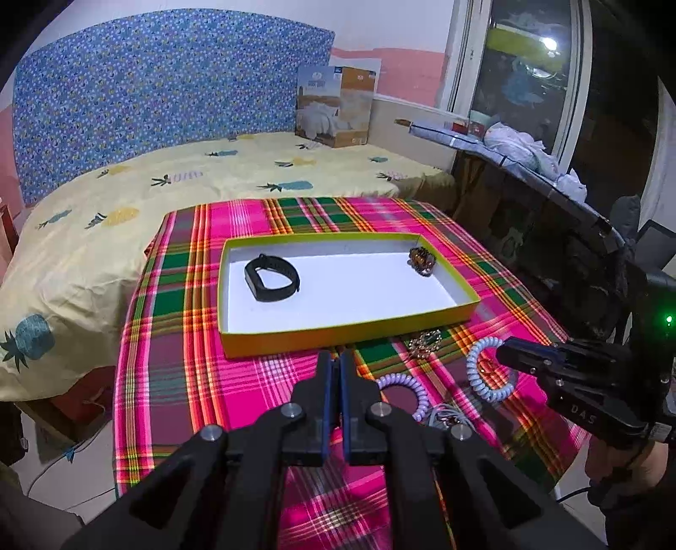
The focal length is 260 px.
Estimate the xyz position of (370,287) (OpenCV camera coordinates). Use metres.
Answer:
(0.043, -0.004, 0.308)

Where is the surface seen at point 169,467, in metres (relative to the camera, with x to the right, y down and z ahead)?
(-0.041, 0.045, 0.044)

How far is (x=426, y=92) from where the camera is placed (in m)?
1.118

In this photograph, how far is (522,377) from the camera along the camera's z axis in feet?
0.751

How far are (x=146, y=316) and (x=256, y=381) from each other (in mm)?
143

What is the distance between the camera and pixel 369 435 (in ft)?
0.216

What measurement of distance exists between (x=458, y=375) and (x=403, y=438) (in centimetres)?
20.4

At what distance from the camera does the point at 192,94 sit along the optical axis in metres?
0.893

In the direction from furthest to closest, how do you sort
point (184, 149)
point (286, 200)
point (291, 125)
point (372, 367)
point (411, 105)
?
1. point (291, 125)
2. point (411, 105)
3. point (184, 149)
4. point (286, 200)
5. point (372, 367)

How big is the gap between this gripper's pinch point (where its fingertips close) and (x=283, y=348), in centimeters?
9.5

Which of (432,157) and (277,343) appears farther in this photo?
(432,157)

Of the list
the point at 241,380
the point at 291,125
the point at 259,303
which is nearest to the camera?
the point at 241,380

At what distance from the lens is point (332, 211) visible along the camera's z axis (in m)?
0.459

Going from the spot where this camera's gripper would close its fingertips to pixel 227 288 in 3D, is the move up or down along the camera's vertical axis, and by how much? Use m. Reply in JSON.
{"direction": "up", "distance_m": 0.037}

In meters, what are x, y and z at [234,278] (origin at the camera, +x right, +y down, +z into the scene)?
(-0.115, -0.014, 0.286)

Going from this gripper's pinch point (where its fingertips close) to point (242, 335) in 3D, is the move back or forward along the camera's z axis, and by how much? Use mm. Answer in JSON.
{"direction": "forward", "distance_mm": 62}

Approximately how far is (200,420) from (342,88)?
151.9cm

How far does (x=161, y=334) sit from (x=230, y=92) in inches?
57.22

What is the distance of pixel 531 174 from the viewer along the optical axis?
467 millimetres

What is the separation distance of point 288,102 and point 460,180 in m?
1.149

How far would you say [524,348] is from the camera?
163 mm

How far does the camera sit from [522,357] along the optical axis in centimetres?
15.8

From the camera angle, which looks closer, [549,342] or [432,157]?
[549,342]

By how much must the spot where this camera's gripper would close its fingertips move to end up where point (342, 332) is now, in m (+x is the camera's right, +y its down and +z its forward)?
(0.008, 0.001, 0.091)

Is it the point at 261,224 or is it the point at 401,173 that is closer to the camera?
the point at 261,224

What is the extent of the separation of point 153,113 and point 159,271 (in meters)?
1.203

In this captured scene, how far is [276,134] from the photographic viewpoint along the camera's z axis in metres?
1.377
